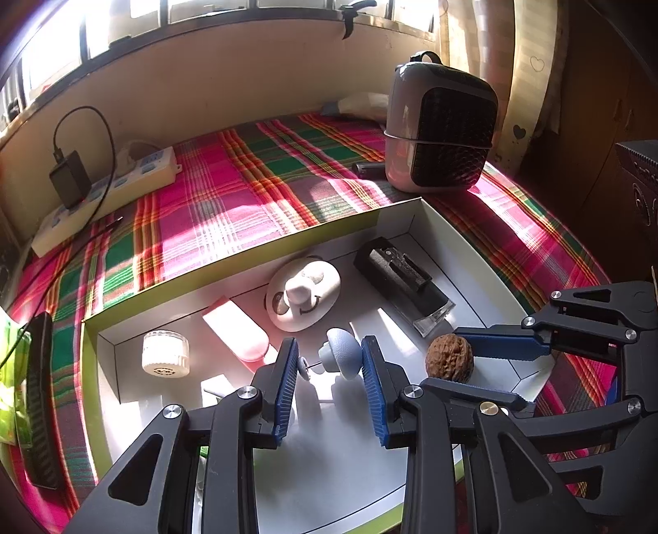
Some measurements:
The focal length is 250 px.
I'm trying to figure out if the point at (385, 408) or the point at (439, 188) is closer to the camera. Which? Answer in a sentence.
Between the point at (385, 408) and the point at (439, 188), the one more in the foreground is the point at (385, 408).
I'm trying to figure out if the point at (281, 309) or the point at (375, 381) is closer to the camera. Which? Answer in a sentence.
Between the point at (281, 309) and the point at (375, 381), the one more in the foreground is the point at (375, 381).
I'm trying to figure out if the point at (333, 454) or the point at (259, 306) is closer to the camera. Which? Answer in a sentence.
Between the point at (333, 454) and the point at (259, 306), the one more in the foreground is the point at (333, 454).
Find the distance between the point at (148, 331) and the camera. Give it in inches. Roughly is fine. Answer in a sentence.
The image puts the point at (148, 331) at a depth of 5 in.
